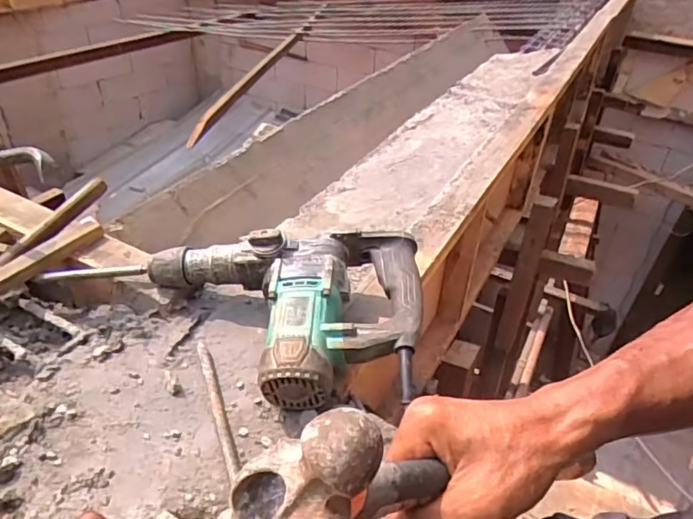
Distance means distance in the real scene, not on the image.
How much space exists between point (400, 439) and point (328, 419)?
11.0 centimetres

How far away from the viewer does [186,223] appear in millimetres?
1112

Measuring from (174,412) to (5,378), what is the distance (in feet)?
0.913

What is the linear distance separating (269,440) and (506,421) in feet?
1.132

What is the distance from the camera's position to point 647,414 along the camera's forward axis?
0.335 metres

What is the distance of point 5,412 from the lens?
1.901ft

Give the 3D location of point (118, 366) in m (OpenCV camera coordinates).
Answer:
(-0.281, 0.132, 0.661)

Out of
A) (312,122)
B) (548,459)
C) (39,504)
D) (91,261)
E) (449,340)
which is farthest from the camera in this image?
(312,122)

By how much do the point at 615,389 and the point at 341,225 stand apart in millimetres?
652

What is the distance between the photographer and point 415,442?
12.12 inches

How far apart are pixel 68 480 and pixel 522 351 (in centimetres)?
239.2

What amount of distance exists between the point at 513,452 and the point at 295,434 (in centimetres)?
34.1

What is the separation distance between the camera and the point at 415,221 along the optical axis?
3.030ft

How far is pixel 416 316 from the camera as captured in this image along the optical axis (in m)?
0.624

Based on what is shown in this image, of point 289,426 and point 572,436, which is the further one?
point 289,426

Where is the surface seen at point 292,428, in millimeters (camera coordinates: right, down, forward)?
(-61, 188, 599)

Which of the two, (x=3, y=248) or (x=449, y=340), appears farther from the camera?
(x=449, y=340)

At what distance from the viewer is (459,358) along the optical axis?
93.9 centimetres

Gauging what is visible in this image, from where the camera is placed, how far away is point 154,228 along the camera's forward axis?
3.492 feet

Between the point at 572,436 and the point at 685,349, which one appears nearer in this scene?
the point at 572,436

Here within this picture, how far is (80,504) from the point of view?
0.514 meters

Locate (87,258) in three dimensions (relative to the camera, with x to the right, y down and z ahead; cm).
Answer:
(-38.2, -0.2, 79.4)

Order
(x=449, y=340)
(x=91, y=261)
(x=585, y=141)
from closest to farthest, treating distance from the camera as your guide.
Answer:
(x=91, y=261) → (x=449, y=340) → (x=585, y=141)
